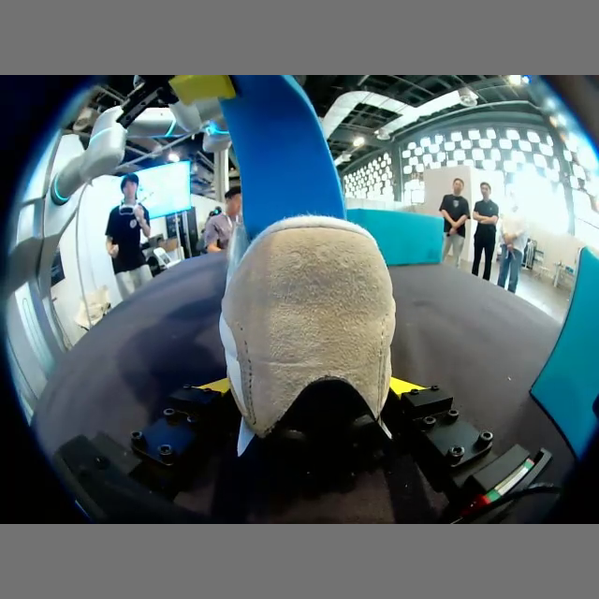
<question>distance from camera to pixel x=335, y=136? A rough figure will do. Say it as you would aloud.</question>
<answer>Four hundred forty-six centimetres</answer>
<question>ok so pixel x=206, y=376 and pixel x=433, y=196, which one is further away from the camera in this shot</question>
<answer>Pixel x=433, y=196</answer>
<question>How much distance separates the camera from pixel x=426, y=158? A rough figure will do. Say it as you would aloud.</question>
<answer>Three hundred eighty-one centimetres</answer>
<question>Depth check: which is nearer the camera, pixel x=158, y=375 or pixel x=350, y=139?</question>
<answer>Pixel x=158, y=375</answer>
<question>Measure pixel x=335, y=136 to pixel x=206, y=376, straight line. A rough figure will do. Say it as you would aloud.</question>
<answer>Six hundred ninety-three centimetres</answer>
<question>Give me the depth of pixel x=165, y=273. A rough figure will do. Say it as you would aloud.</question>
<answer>Fifty-nine centimetres</answer>
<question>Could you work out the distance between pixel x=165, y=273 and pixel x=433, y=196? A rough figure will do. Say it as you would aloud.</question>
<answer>Five hundred ninety-five centimetres</answer>
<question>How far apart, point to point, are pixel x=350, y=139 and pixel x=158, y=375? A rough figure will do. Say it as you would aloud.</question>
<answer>Six hundred ninety-nine centimetres</answer>
